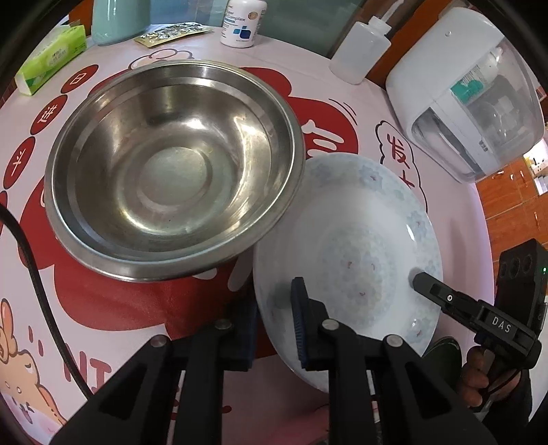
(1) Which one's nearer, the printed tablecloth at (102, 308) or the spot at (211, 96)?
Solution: The printed tablecloth at (102, 308), it seems.
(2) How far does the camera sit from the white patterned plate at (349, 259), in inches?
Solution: It's roughly 5.8 inches from the lens.
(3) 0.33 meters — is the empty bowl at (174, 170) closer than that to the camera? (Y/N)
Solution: Y.
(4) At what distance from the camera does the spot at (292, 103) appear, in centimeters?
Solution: 19.4 centimeters from the camera.
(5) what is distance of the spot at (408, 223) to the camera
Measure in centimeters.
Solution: Somewhere near 16.9 centimeters.
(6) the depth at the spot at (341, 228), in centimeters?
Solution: The spot at (341, 228) sits about 15.3 centimeters away.
